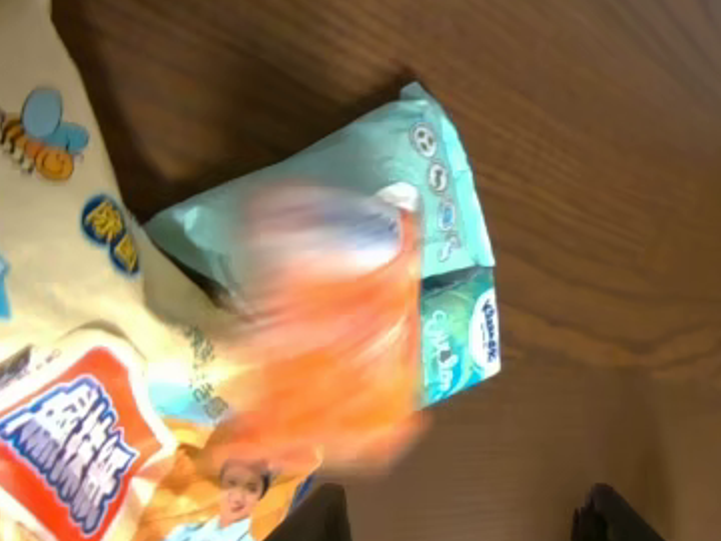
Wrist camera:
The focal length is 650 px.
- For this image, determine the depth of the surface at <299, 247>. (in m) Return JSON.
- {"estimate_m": 0.220}
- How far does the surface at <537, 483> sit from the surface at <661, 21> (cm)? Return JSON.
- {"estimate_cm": 28.8}
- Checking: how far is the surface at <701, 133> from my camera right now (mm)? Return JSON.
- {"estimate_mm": 422}
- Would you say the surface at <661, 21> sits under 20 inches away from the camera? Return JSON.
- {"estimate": true}
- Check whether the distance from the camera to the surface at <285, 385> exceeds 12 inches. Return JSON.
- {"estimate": false}
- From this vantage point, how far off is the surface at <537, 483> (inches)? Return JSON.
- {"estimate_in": 14.6}
